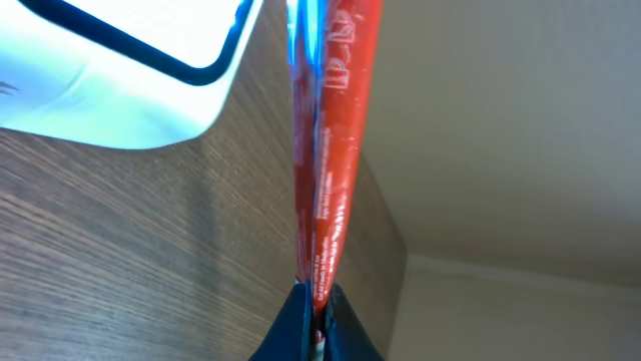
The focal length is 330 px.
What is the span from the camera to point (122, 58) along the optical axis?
3.89 inches

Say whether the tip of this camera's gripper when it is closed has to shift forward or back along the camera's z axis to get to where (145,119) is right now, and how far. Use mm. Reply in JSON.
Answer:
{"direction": "forward", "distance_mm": 29}

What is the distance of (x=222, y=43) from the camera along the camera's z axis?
12.8cm

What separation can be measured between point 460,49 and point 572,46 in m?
0.080

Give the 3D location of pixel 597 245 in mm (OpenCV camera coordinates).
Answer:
(426, 99, 488)

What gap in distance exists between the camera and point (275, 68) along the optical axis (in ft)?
0.895

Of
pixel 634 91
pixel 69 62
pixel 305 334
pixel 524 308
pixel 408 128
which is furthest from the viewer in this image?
pixel 524 308

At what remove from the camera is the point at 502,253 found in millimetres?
602

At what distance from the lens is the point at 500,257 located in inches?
24.33

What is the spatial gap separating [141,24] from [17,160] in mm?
79

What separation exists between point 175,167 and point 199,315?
9.9 cm

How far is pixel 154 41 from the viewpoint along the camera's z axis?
10.6 cm

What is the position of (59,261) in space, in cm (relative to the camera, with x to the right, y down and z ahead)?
(-11.3, 3.6, 14.1)

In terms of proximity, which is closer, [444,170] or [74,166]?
[74,166]

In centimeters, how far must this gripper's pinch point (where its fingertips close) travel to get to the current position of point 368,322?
48.3

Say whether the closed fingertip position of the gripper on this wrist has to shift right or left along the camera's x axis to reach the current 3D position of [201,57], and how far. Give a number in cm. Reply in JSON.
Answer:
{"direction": "left", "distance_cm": 4.4}

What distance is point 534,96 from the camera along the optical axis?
29.4 centimetres

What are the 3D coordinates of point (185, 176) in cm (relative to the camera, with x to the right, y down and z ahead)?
(-8.0, -0.2, 19.8)

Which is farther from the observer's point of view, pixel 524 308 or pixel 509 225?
pixel 524 308

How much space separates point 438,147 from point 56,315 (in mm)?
382

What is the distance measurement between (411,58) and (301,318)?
0.283m

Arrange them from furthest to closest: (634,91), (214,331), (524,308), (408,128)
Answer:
1. (524,308)
2. (408,128)
3. (634,91)
4. (214,331)

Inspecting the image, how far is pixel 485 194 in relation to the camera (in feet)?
1.496

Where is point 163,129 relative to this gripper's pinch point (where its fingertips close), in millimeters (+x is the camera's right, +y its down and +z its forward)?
(-64, -56, 39)

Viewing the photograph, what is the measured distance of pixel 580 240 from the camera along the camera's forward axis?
0.491 meters

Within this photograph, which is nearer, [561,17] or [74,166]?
[74,166]

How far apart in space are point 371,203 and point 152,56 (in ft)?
1.419
